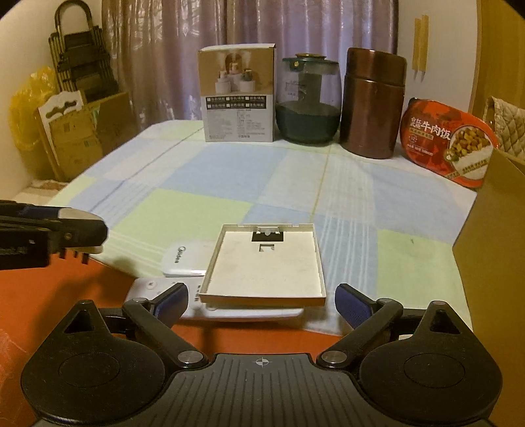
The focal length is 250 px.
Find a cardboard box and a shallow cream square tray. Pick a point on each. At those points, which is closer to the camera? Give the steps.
Cardboard box: pixel (236, 74), depth ≈ 35.7 cm
Shallow cream square tray: pixel (266, 272), depth ≈ 18.2 cm
Depths: 18.2 < 35.7
Closer: shallow cream square tray
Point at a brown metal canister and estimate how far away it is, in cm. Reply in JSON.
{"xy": [374, 79], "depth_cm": 31.5}
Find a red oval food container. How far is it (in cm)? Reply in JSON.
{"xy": [442, 138], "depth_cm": 32.8}
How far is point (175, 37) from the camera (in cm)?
107.0
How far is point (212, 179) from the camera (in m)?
0.334
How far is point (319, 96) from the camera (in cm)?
36.8
